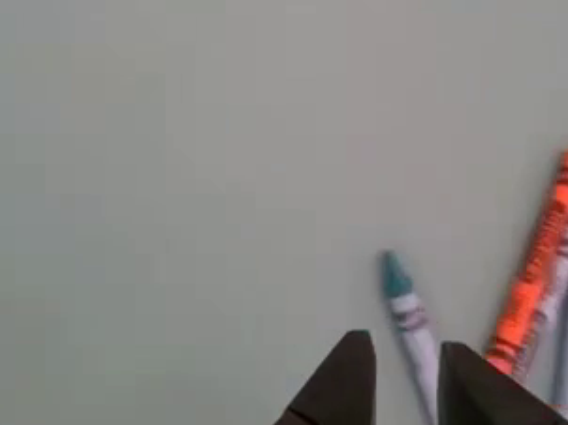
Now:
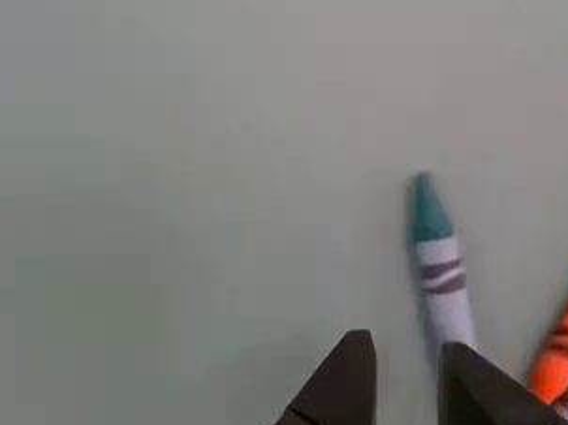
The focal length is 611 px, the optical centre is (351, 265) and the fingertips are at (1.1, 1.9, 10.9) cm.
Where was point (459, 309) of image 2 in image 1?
[425, 339]
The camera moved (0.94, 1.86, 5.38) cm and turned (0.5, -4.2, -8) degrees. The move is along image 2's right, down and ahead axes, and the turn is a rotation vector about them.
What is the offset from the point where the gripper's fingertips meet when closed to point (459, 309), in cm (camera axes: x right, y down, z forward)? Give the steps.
Same point in image 1: (425, 339)
Lens distortion: small
Without the rotation = (425, 339) rotated by (-0.5, 4.2, 8) degrees = (459, 358)
Parallax in y = 358 - 309 = 49 px
Pixels from centre = 358 - 265 = 93 px
Depth = (focal length * move down - pixels from centre * move ahead) / parallax = (611 * 1.86 - 93 * 5.38) / 49 = (1136.46 - 500.34) / 49 = 636.12 / 49 = 13.0 cm
Right of the camera = (x - centre x) * depth / focal length = (459 - 351) * 13.0 / 611 = 2.3 cm
Down from the camera = (y - centre y) * depth / focal length = (309 - 265) * 13.0 / 611 = 0.9 cm
From the fingertips = (right, down, depth) - fingertips = (2.3, 0.9, 13.0) - (1.1, 1.9, 10.9) = (1.2, -1.0, 2.1) cm
If I closed now, would that point be between the fingertips? no
